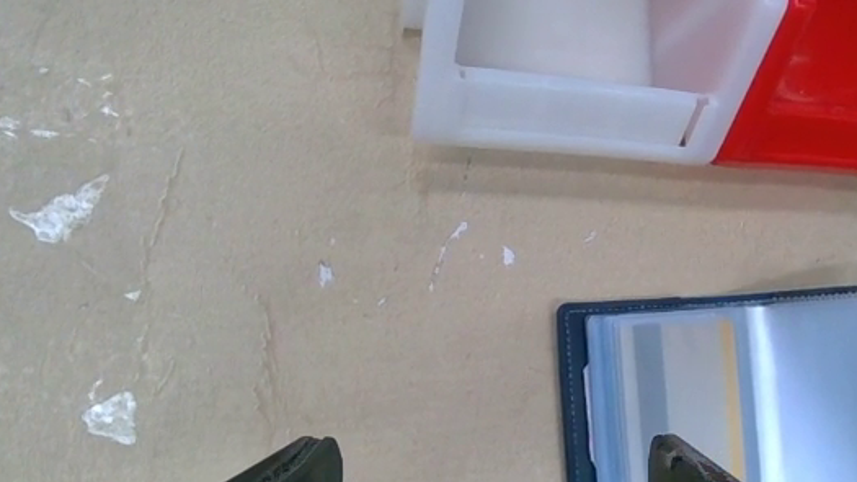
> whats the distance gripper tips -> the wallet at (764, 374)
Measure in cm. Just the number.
18.7
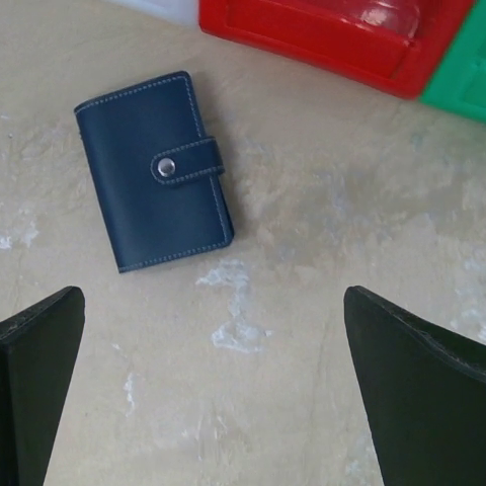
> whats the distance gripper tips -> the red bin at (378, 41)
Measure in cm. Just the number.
14.8
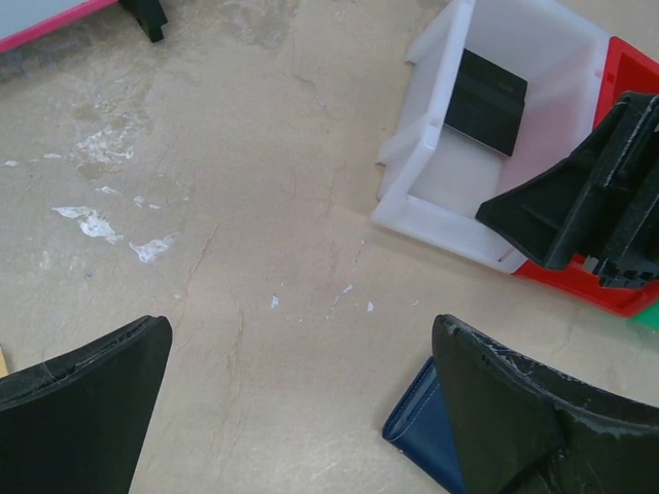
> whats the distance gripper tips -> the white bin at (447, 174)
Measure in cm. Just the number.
24.9
